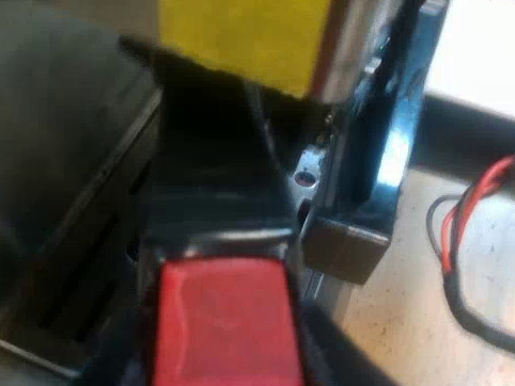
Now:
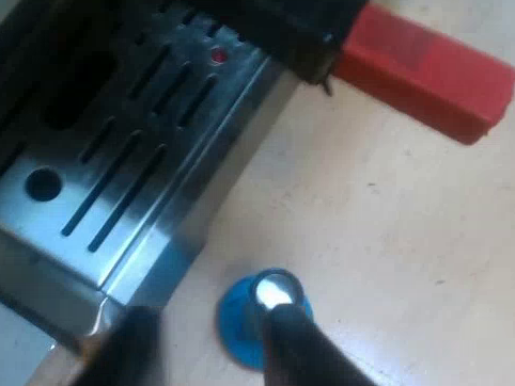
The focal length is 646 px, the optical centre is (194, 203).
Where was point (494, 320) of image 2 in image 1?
out of view
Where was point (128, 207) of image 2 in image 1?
hidden
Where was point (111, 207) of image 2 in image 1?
hidden
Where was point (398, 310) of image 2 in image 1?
out of view
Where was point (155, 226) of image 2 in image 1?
hidden
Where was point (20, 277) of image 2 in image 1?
out of view
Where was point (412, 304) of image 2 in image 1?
out of view
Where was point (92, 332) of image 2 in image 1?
out of view
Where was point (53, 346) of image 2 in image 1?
out of view
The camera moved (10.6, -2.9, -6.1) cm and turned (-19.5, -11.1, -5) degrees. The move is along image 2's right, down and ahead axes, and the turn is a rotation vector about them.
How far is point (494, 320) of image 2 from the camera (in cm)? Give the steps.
Match in image 1: out of view, so can't triangulate
Estimated depth ≈ 34.0 cm
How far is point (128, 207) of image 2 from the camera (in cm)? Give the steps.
Match in image 1: hidden, so can't triangulate
Estimated depth ≈ 31.4 cm
